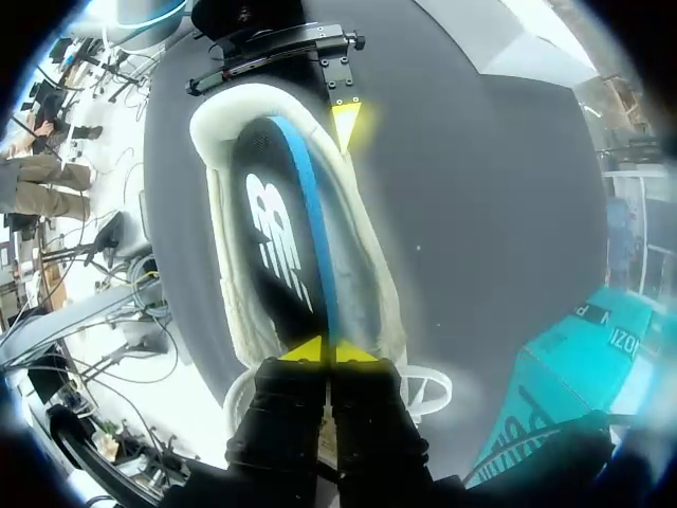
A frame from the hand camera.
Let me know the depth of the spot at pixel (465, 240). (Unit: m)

Close to 0.175 m.

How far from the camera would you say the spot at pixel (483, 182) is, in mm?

About 165 mm from the camera.

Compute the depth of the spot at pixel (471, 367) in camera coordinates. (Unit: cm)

Close to 19.7 cm.

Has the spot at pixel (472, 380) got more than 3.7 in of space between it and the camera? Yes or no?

Yes

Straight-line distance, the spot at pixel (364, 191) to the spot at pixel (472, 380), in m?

Roughly 0.250 m.

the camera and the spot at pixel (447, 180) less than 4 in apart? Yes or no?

No

